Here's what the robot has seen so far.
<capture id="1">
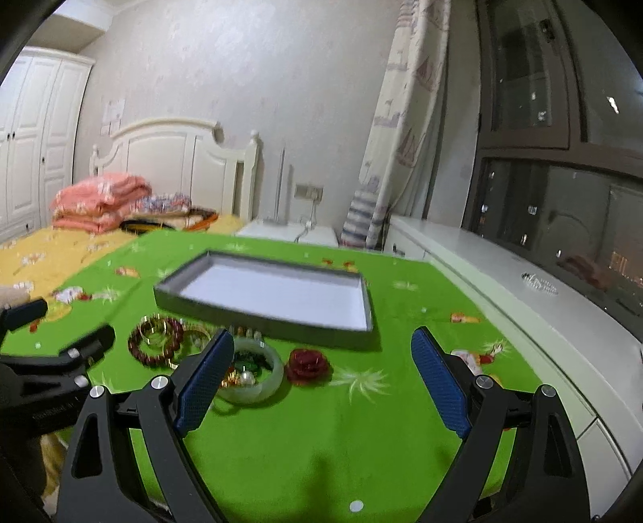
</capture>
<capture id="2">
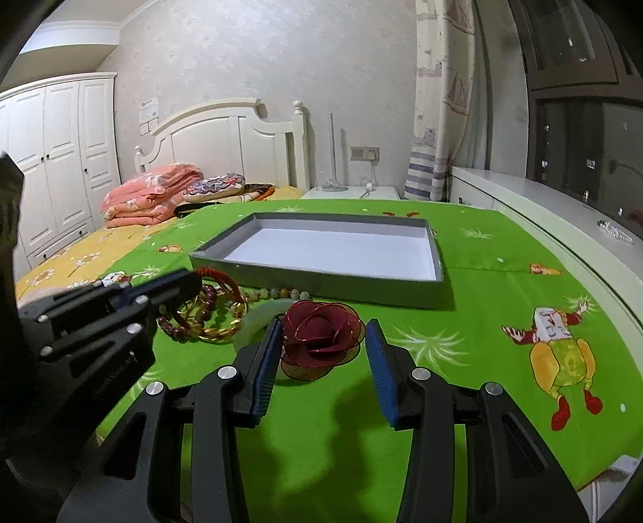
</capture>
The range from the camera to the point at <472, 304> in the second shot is 22 centimetres.
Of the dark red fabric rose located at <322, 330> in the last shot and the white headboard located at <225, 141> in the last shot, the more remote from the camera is the white headboard.
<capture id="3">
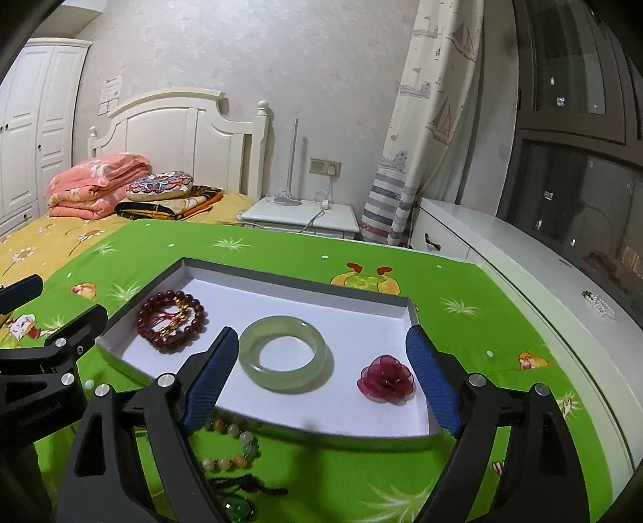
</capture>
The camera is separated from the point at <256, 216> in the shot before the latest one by 42 centimetres.
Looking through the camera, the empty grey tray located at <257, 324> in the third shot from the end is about 28 centimetres away.
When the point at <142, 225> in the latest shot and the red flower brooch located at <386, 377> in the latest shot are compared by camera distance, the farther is the point at <142, 225> in the latest shot.
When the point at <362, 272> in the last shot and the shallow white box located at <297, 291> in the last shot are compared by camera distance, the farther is the point at <362, 272> in the last shot.
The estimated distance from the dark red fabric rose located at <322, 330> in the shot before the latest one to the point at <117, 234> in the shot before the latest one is 162 centimetres.
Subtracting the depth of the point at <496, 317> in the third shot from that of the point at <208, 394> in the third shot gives -23 centimetres.
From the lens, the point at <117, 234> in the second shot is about 112 centimetres away.
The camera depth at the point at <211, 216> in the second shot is 55 centimetres.
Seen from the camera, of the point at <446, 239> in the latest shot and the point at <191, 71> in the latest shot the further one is the point at <191, 71> in the latest shot.
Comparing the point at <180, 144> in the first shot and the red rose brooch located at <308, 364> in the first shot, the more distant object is the point at <180, 144> in the first shot.
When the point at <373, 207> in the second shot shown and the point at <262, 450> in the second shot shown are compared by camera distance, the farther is the point at <373, 207> in the second shot shown.
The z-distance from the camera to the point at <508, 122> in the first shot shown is 73 centimetres.
